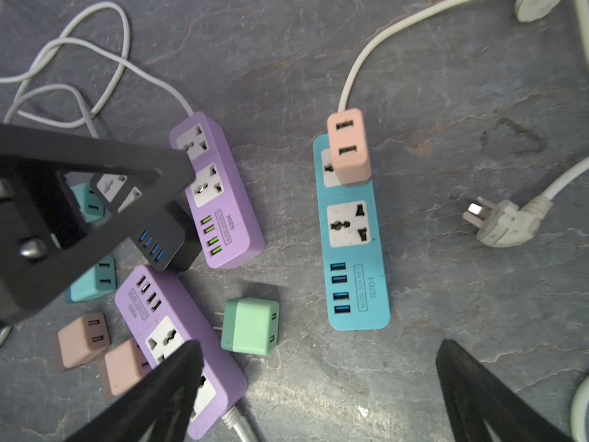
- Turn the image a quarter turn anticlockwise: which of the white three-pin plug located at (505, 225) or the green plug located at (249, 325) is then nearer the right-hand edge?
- the green plug
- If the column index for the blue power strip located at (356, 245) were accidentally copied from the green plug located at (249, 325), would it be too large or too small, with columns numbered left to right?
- too small
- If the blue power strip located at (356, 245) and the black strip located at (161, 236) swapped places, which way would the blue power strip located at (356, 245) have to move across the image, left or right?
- left
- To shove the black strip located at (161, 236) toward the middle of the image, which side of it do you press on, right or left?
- left
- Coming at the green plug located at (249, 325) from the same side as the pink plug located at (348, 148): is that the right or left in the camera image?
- right
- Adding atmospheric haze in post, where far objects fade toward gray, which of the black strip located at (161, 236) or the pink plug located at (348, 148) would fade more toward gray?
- the black strip
